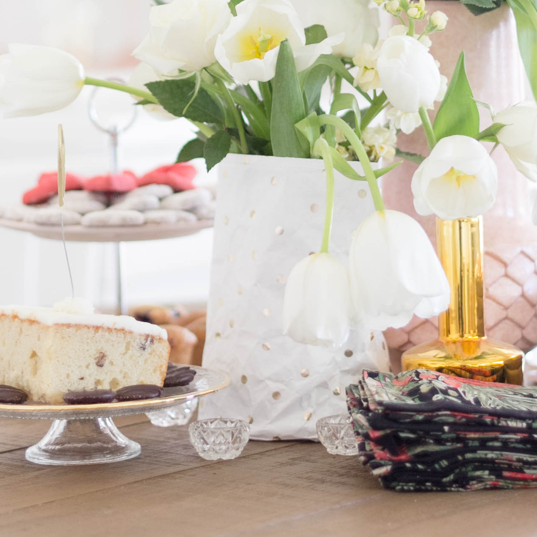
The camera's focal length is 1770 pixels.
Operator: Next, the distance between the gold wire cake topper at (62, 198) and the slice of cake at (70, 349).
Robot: About 0.12 m.
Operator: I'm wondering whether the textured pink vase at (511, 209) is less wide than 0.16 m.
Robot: Yes.
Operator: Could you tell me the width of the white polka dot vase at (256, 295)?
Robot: About 0.13 m.
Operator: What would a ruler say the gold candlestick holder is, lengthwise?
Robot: About 0.12 m.
